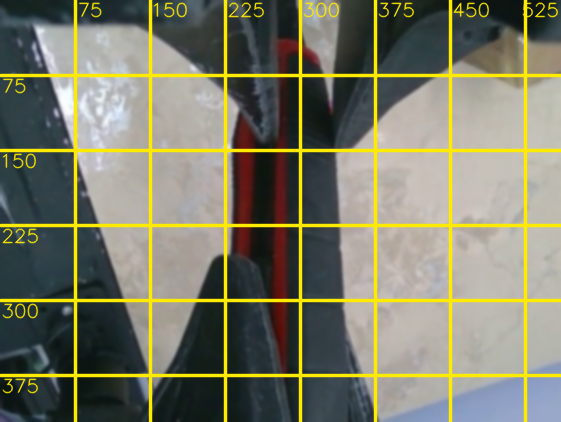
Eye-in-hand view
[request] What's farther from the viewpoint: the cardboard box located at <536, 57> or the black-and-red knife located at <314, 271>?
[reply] the cardboard box
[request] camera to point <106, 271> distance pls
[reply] 18.5 inches
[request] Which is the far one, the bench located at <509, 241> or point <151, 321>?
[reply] the bench located at <509, 241>
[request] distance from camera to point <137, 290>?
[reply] 19.4 inches
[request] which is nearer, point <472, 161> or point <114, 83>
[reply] point <114, 83>
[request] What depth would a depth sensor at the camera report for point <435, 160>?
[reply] 20.3 inches
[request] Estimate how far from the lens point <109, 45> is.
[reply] 15.0 inches
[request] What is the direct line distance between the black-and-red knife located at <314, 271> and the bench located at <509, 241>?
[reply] 21.6 inches
